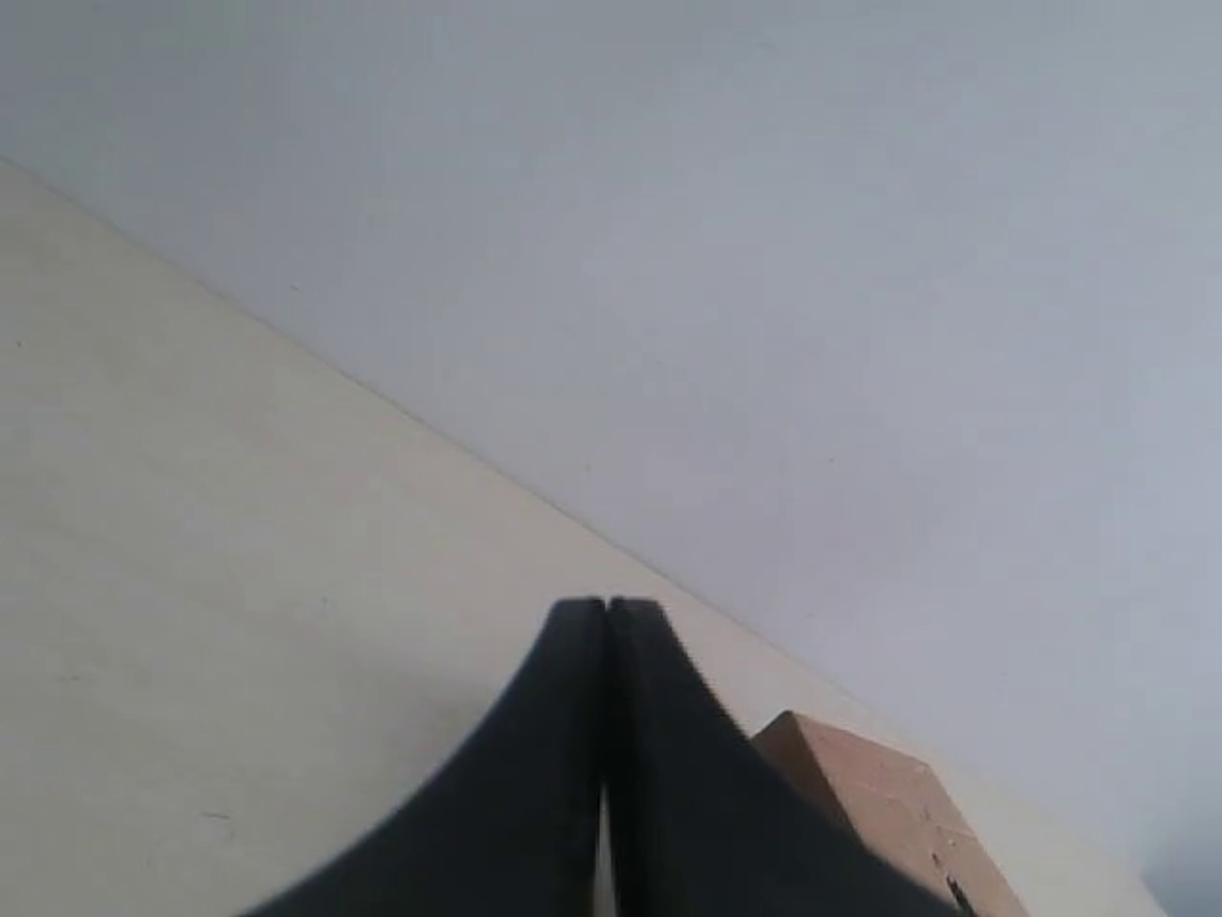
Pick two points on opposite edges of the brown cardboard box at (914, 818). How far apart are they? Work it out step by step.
Actual span ≈ 15.2 cm
Edge pixels: (776, 719), (1009, 886)
Span in pixels = √((1009 − 776)² + (886 − 719)²) = 287 px
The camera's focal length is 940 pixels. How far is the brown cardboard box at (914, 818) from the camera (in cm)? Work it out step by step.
Distance from the camera = focal length × actual span / span in pixels = 940 × 15.2 / 287 = 49.8 cm
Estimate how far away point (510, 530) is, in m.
0.67
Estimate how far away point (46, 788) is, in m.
0.31
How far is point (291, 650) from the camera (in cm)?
42.9
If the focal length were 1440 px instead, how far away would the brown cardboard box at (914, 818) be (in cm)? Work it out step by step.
Distance from the camera = focal length × actual span / span in pixels = 1440 × 15.2 / 287 = 76.3 cm
